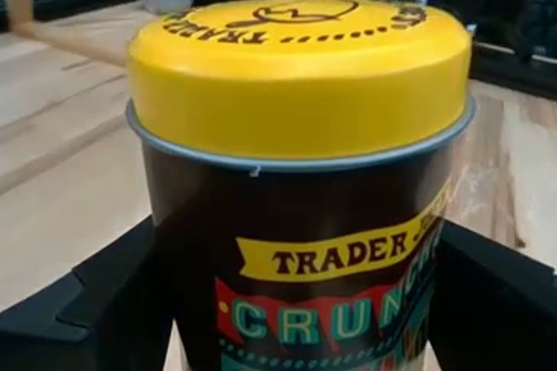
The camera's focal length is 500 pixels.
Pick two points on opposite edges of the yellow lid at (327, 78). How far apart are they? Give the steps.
Real span ~ 4.5 cm
Endpoints: (130, 78), (467, 78)
Apparent span = 467 - 130 = 337 px
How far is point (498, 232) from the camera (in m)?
0.29
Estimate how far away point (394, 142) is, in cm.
6.1
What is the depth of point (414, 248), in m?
0.07
